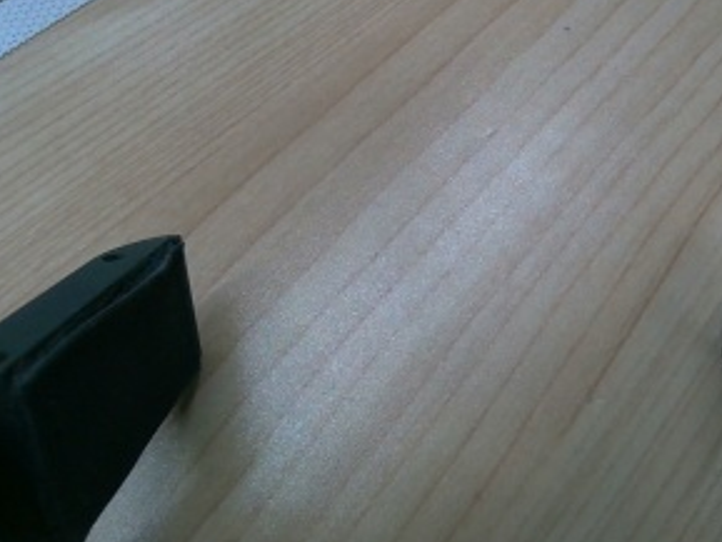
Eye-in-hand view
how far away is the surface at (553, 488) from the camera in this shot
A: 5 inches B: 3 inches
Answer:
B
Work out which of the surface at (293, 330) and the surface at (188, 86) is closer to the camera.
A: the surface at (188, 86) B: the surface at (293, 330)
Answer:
B
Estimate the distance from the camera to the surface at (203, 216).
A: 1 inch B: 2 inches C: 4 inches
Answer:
C
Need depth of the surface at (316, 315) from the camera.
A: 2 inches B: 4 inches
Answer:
B
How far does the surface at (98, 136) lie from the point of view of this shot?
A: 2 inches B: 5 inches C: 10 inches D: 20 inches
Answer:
B
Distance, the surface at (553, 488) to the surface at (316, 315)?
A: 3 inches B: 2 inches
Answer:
B
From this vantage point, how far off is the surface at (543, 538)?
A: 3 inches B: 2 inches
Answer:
A
